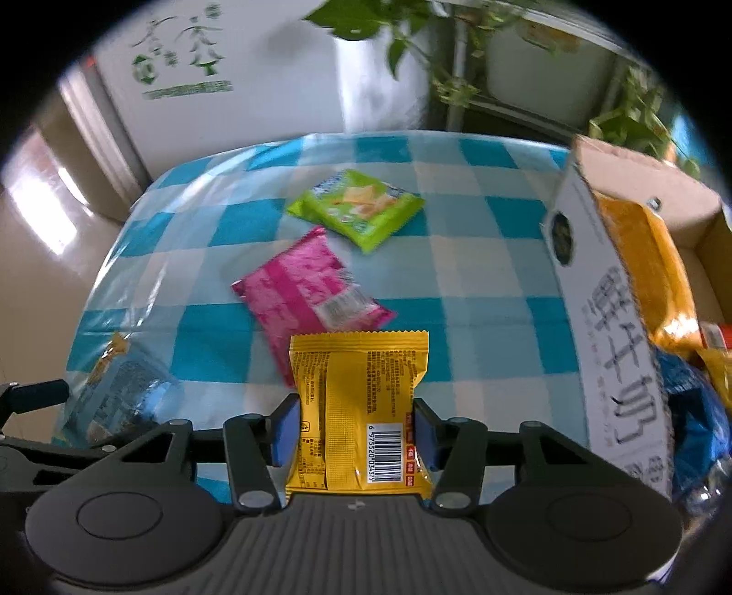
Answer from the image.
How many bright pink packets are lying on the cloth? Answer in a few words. Just one
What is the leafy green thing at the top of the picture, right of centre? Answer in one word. Plant
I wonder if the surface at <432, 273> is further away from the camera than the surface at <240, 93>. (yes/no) no
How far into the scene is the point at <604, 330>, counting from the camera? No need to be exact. 0.14 m
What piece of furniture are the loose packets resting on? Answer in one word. Table
